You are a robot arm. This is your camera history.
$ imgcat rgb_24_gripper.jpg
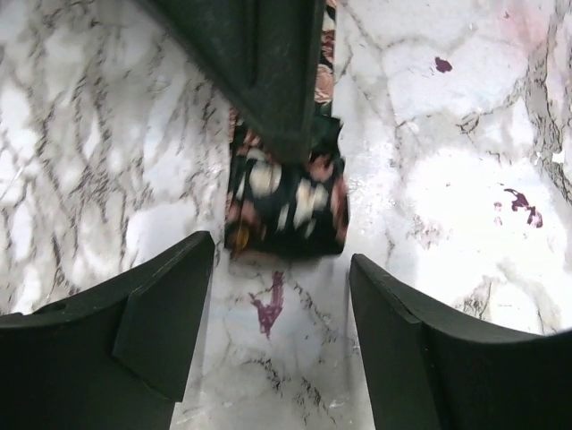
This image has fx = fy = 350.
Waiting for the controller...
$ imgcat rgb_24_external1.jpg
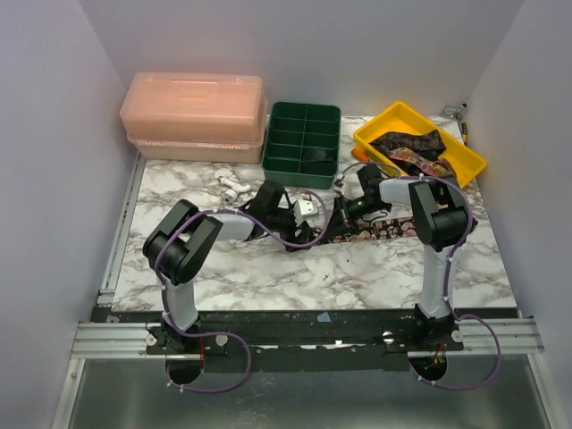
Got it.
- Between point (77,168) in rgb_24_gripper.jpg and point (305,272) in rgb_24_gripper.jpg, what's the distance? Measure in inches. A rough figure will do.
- approx. 4 inches
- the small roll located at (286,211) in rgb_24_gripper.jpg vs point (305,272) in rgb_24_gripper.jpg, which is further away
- point (305,272) in rgb_24_gripper.jpg
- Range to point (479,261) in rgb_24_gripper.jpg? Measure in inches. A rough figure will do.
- approx. 7 inches
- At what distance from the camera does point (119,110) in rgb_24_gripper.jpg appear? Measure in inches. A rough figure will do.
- approx. 6 inches
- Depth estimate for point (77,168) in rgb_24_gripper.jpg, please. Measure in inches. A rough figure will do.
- approx. 6 inches
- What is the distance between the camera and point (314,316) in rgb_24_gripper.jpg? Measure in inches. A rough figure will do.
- approx. 6 inches
